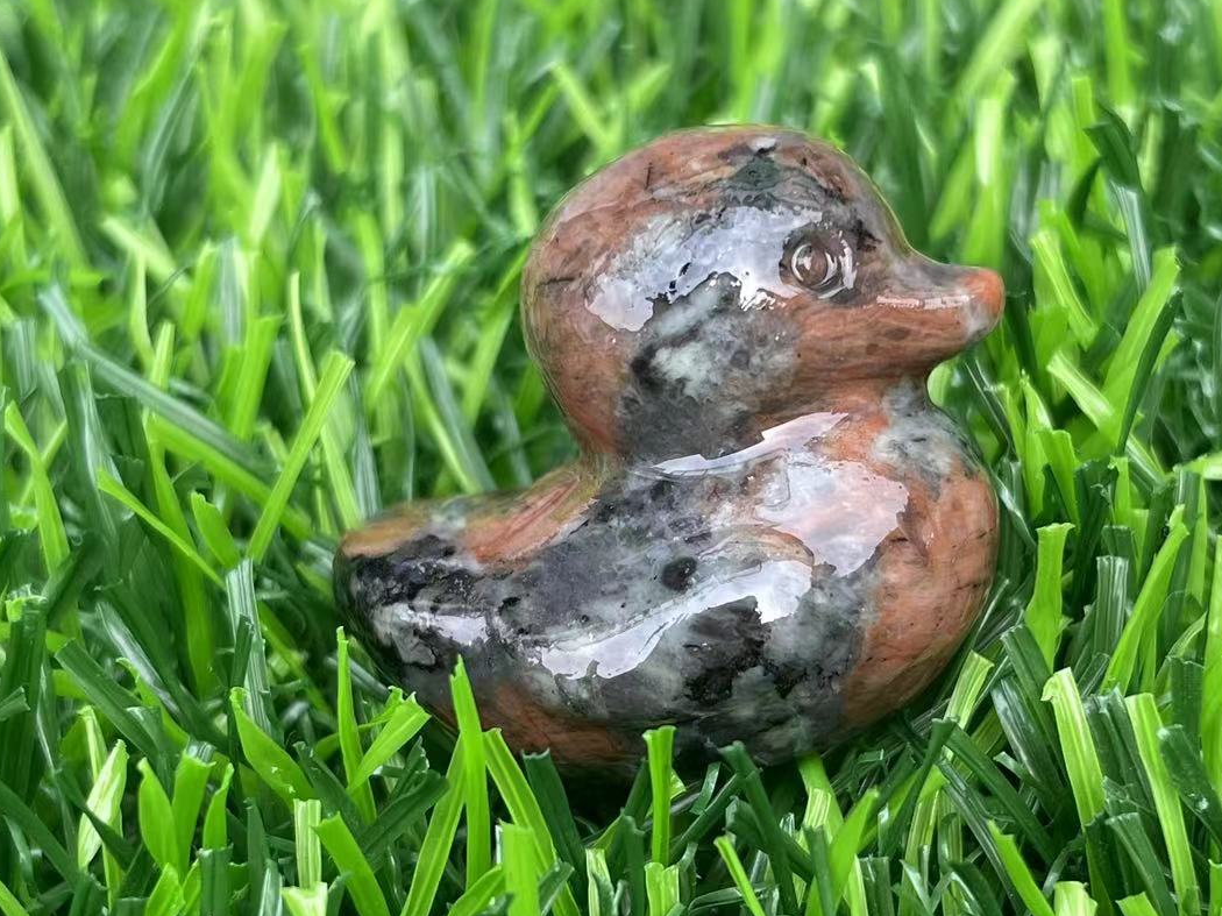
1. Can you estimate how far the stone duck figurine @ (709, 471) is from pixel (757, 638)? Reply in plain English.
It comes to 1.1 cm.
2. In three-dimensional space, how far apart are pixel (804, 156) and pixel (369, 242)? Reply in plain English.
Best guess: 4.7 cm.
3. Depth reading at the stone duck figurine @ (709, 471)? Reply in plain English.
Roughly 15.1 cm from the viewpoint.
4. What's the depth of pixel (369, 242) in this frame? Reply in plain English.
18.9 cm, roughly.
